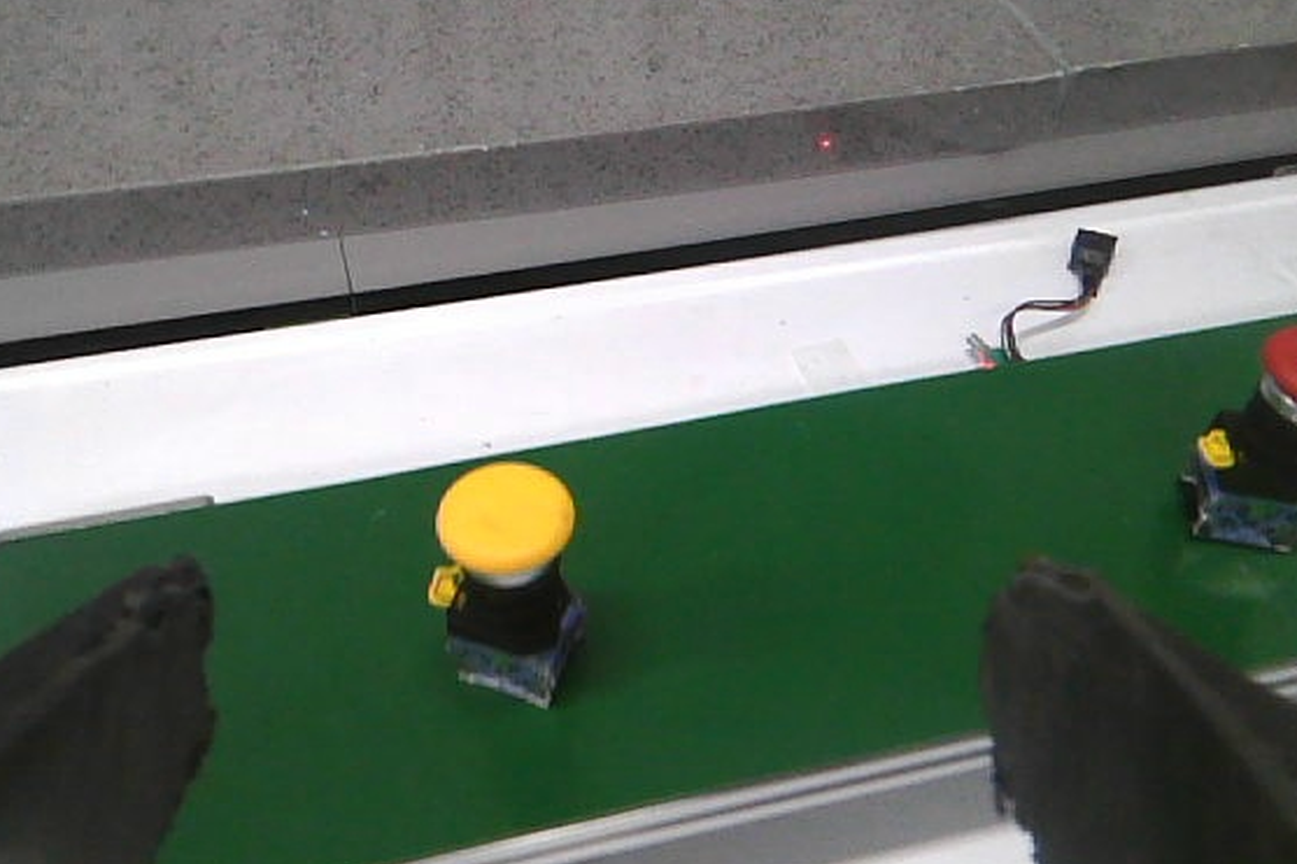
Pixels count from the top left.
- teleop here, will the yellow domed button at 504,522 fit between the pads at 0.05 m open?
- yes
- What's the camera depth reading for the yellow domed button at 504,522, in m?
- Close to 0.318 m.
